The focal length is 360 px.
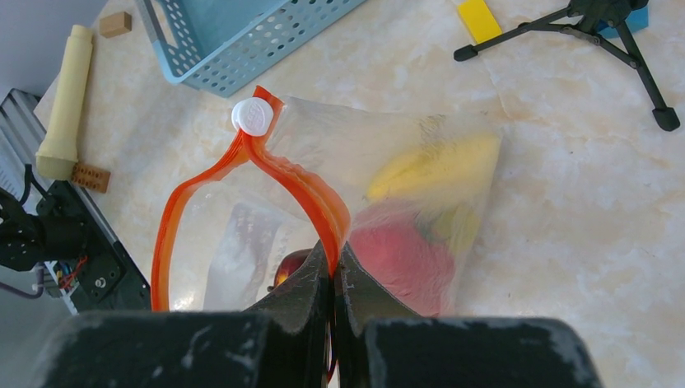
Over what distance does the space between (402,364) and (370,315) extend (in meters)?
0.044

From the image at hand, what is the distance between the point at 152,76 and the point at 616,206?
22.86 inches

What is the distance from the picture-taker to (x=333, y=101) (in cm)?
41.2

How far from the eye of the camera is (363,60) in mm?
405

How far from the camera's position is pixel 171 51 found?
1.320 ft

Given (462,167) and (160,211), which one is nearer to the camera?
(462,167)

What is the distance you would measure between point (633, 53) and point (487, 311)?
0.253 metres

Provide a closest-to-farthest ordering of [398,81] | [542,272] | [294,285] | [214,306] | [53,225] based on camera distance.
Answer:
[294,285]
[542,272]
[398,81]
[214,306]
[53,225]

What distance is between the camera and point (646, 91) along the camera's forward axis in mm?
314

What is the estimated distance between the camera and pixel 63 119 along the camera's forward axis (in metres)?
0.521

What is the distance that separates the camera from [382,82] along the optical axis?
15.56 inches

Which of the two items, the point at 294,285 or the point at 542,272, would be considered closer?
the point at 294,285

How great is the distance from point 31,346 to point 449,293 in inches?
24.39

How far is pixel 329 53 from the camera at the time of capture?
0.419 meters

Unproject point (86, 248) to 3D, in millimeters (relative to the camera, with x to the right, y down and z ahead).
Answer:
(-366, 78, 503)

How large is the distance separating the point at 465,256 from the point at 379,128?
0.157 m

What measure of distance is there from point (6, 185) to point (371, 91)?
24.93 inches

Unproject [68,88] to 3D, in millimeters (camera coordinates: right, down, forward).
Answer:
(-408, -157, 525)

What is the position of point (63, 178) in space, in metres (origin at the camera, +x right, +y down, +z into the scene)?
(-0.415, -0.023, 0.524)

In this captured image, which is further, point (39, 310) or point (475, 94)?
point (39, 310)

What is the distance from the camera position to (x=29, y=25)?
0.560 metres

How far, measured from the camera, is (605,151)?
0.321m

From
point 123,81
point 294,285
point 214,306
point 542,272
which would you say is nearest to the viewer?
point 294,285
